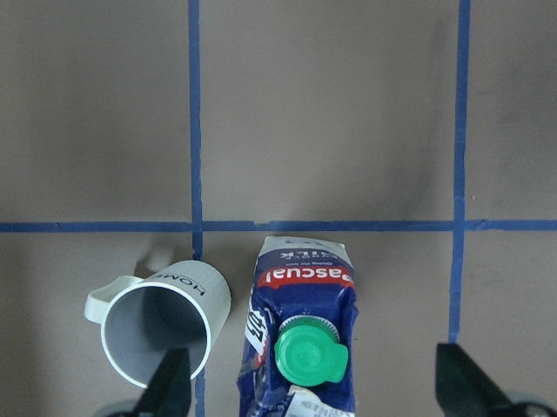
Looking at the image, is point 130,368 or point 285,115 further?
point 285,115

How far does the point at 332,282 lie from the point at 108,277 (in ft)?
0.887

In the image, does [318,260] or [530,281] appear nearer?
[318,260]

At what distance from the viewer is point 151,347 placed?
343 millimetres

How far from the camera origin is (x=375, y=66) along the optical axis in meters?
0.364

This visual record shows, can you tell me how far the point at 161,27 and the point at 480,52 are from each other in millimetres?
290

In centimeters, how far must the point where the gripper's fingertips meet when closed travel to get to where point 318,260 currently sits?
8.2

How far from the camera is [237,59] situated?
0.369 m

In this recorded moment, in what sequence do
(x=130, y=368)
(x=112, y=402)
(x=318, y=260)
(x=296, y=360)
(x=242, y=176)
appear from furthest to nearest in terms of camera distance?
(x=112, y=402) > (x=242, y=176) > (x=130, y=368) > (x=318, y=260) > (x=296, y=360)

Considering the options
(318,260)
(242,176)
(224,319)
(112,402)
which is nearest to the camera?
(318,260)

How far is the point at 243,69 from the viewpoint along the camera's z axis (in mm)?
370

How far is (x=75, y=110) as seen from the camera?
14.99 inches

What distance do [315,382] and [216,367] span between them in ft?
0.767

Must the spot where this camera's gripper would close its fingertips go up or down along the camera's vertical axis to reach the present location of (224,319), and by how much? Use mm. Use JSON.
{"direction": "down", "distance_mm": 41}

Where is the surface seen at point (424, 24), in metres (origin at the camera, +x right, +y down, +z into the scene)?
(0.126, -0.162, 0.358)

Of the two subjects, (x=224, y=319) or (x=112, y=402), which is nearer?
(x=224, y=319)

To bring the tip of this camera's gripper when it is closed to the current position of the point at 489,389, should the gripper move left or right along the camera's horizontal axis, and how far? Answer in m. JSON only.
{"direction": "right", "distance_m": 0.047}

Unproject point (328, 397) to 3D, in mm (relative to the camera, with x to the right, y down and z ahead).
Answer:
(22, 94, 196)

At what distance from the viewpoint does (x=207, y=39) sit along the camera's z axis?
1.210 ft

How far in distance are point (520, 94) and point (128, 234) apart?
1.265 ft

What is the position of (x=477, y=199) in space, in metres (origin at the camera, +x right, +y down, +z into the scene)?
(0.178, -0.006, 0.370)

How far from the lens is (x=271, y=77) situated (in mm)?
369

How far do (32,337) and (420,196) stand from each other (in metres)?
0.407

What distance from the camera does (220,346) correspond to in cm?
39.6

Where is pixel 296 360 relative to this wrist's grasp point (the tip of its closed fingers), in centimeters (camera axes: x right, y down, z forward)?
(-0.5, 1.5, 3.3)

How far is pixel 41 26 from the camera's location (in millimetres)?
375

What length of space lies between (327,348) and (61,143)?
0.328 metres
